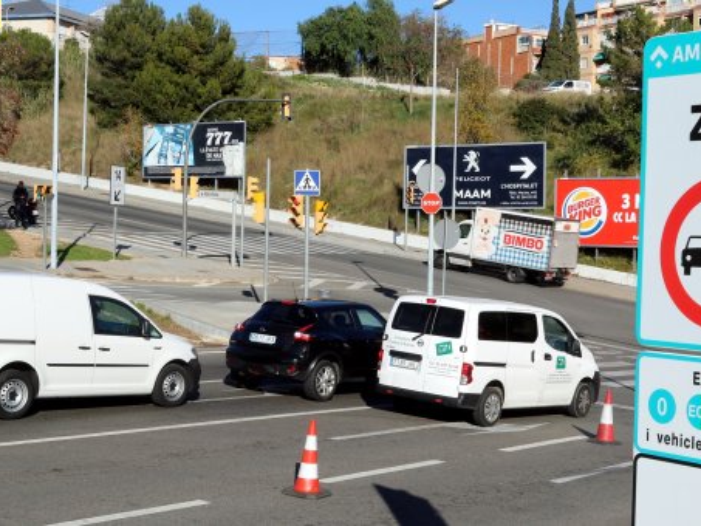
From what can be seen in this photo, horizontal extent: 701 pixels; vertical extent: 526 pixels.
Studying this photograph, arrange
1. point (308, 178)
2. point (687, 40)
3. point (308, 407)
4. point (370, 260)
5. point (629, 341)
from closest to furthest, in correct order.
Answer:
point (687, 40) → point (308, 407) → point (308, 178) → point (629, 341) → point (370, 260)

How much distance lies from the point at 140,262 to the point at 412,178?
23034 mm

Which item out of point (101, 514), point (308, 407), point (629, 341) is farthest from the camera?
point (629, 341)

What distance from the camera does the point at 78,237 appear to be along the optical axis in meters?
50.1

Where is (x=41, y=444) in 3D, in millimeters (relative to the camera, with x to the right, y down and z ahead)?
(-3617, 2126, 13029)

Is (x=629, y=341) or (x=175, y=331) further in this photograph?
(x=629, y=341)

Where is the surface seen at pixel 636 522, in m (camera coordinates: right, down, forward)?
(0.83, 0.75, 3.18)

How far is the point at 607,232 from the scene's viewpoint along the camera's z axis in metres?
55.1

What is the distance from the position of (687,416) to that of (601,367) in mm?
24740

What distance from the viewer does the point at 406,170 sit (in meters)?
61.1

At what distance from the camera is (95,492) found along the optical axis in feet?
34.8

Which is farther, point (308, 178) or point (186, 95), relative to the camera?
point (186, 95)

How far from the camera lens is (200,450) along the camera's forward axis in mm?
13240

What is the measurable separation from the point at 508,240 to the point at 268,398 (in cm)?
3161

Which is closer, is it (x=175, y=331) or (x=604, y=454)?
(x=604, y=454)

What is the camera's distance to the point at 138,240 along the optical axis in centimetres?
5289

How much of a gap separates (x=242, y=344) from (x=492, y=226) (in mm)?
31903

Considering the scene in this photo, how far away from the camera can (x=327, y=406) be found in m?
17.9

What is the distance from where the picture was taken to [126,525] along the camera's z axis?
937cm

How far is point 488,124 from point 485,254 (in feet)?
83.7

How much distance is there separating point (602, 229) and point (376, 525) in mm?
47306

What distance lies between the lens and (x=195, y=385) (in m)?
17.1

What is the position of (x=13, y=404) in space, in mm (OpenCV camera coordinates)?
(-4424, 1858, 14632)
